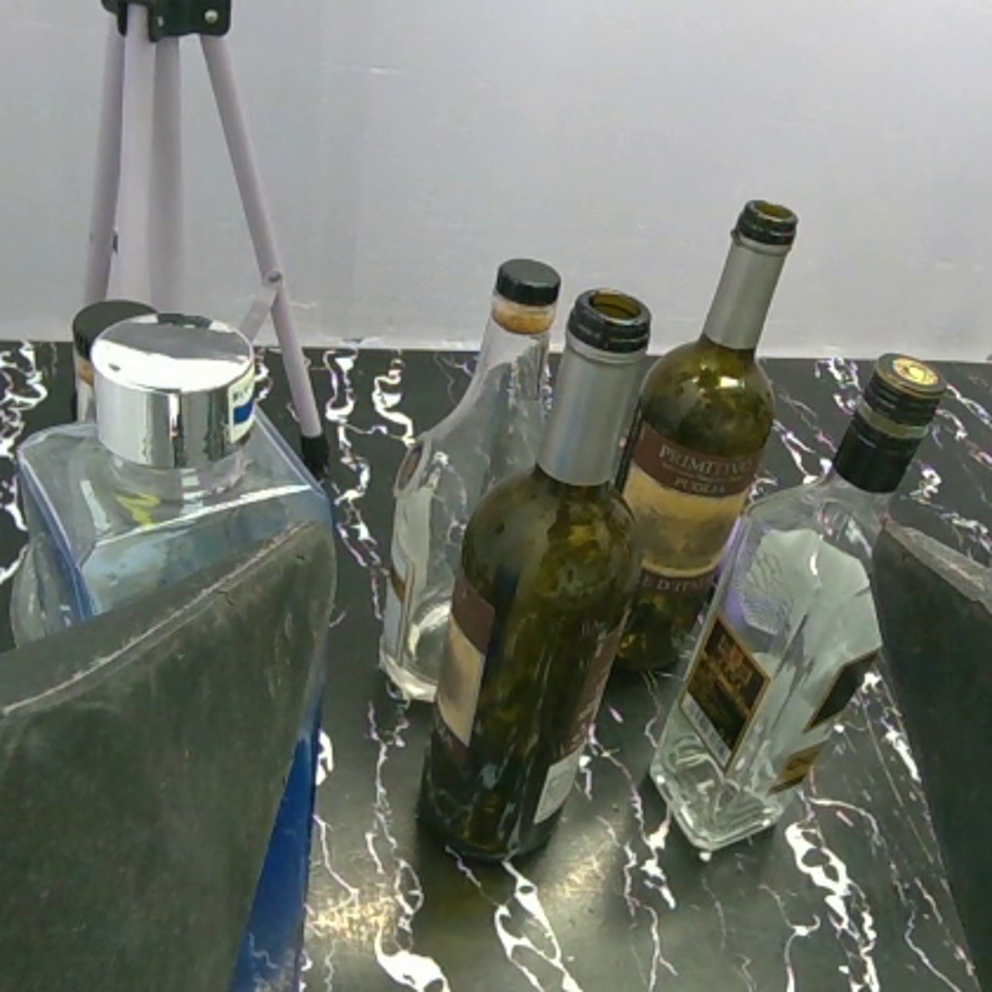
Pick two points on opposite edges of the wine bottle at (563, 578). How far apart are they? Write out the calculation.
True size ~ 7.0 cm
Opposite edges: (462, 558), (633, 592)
Size in the image = sqrt((633 - 462)**2 + (592 - 558)**2) = 174 px
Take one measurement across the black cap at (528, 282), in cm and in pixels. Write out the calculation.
True size ~ 2.8 cm
Opposite edges: (496, 282), (559, 282)
Size in the image = 559 - 496 = 63 px
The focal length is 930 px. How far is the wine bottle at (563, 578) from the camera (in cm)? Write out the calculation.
Distance from the camera = focal length * true size / size in the image = 930 * 7.0 / 174 = 37.4 cm
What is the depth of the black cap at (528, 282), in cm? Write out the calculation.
Distance from the camera = focal length * true size / size in the image = 930 * 2.8 / 63 = 41.3 cm
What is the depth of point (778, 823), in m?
0.51
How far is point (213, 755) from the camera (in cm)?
10.5
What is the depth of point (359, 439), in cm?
70.3
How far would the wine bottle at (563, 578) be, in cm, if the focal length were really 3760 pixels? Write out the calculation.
Distance from the camera = focal length * true size / size in the image = 3760 * 7.0 / 174 = 151.3 cm
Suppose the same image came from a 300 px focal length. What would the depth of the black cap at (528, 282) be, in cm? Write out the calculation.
Distance from the camera = focal length * true size / size in the image = 300 * 2.8 / 63 = 13.3 cm
